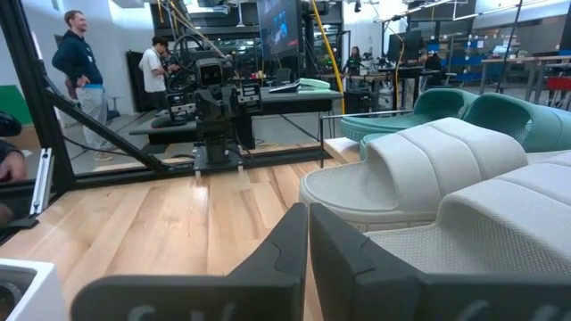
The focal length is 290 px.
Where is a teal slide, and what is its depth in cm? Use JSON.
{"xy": [442, 102], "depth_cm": 38.5}
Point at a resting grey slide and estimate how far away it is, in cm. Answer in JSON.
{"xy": [498, 232], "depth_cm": 9.3}
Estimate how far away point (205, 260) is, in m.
0.408
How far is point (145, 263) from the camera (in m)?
0.409
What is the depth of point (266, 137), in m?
1.195
